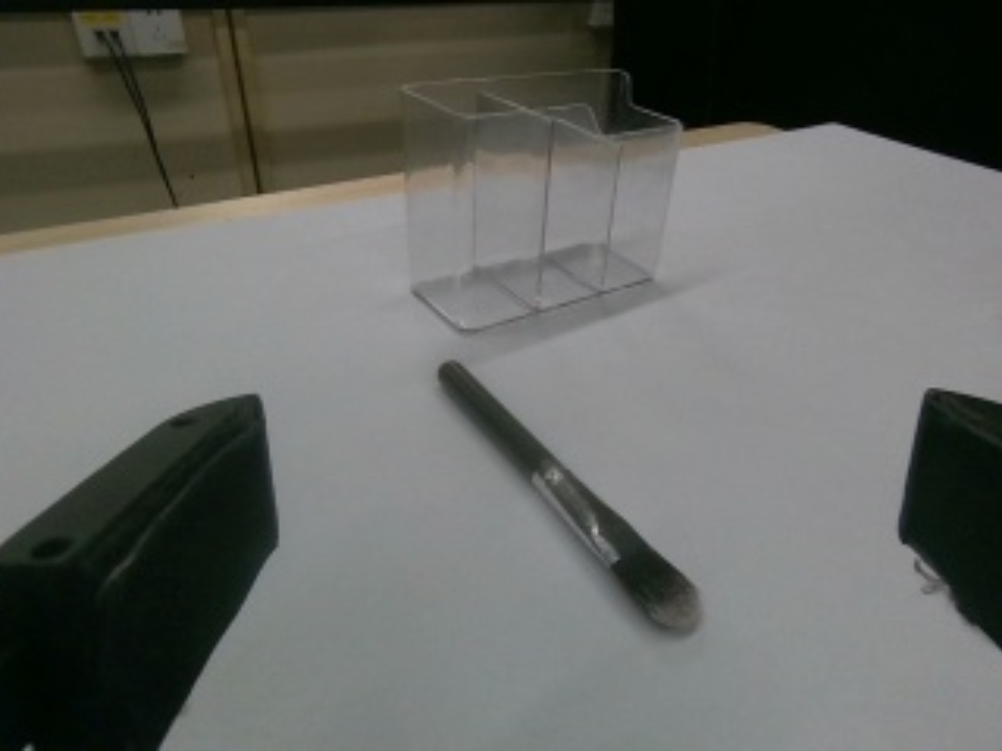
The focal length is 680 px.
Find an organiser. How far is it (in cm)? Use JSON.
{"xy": [540, 161], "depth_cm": 29.2}
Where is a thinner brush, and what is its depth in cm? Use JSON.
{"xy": [655, 586], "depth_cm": 19.6}
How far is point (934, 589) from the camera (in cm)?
21.0
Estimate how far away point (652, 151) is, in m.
0.328
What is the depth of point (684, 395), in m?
0.290
